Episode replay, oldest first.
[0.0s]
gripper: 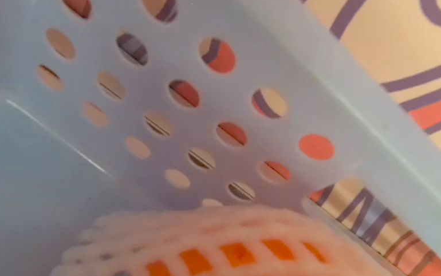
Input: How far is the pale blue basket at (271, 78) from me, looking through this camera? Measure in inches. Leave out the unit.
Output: 3.2
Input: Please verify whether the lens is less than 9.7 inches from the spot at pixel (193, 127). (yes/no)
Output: yes
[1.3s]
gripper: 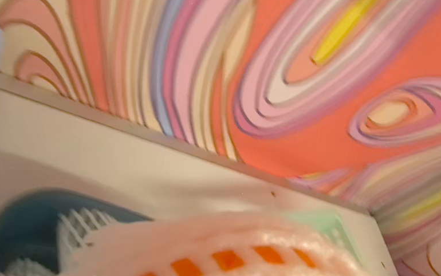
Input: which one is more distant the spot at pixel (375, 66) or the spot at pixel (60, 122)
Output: spot at pixel (375, 66)
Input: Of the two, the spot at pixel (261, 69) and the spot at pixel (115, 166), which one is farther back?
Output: spot at pixel (261, 69)
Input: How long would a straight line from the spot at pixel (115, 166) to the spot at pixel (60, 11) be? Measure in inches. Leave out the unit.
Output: 5.9
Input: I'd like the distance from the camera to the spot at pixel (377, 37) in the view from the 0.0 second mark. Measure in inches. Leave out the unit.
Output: 5.2
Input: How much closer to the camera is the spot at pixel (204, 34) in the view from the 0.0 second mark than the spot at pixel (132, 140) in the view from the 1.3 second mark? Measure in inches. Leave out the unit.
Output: 14.8
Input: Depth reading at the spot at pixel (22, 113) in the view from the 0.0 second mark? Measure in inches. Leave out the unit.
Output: 4.8
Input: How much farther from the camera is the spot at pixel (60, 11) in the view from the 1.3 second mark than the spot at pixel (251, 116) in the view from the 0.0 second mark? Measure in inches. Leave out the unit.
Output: 11.5
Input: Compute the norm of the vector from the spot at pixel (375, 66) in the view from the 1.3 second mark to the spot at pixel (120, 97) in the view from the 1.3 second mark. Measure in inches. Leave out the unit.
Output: 13.2
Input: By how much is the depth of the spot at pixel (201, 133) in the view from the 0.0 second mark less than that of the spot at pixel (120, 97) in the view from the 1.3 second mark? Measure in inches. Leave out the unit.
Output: 14.6
